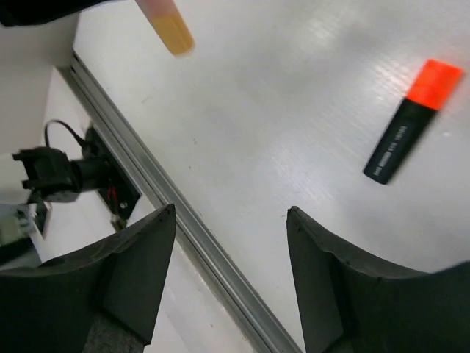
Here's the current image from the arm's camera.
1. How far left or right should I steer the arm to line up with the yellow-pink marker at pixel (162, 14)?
About 0.047 m to the left, I think.
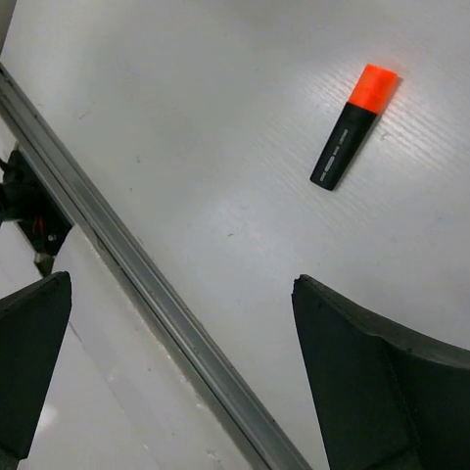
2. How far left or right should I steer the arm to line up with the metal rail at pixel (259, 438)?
About 0.077 m to the right, I think.
